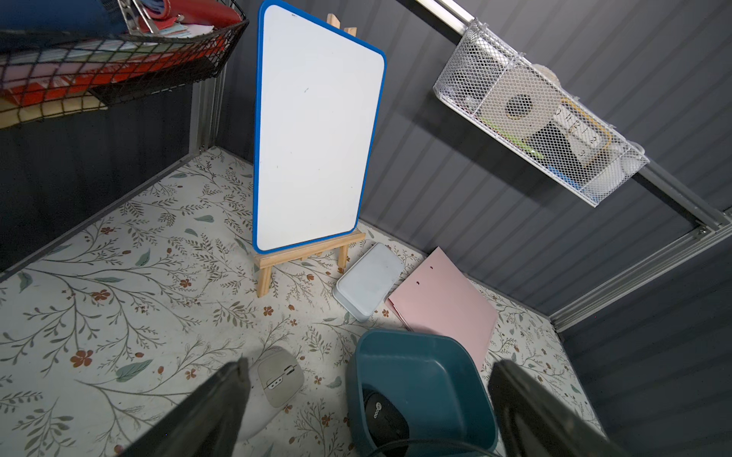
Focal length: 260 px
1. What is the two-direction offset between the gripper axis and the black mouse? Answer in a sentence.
You'd go 3.2 cm right and 30.6 cm down.
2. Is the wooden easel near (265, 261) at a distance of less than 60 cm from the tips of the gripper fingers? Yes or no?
yes
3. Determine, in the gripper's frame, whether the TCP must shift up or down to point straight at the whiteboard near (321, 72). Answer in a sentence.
For pointing at the whiteboard near (321, 72), the required vertical shift in the gripper's own frame is up.
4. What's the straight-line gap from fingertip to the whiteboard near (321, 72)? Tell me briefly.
Looks like 35.5 cm.
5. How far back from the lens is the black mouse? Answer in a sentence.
Its depth is about 36.2 cm.
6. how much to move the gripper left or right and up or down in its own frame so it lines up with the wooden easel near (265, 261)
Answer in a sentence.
The gripper should go 14.7 cm left and 12.3 cm down.
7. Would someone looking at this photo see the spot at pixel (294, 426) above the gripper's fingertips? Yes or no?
No.
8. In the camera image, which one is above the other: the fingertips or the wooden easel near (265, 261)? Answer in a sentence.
In the camera image, the wooden easel near (265, 261) is above the fingertips.
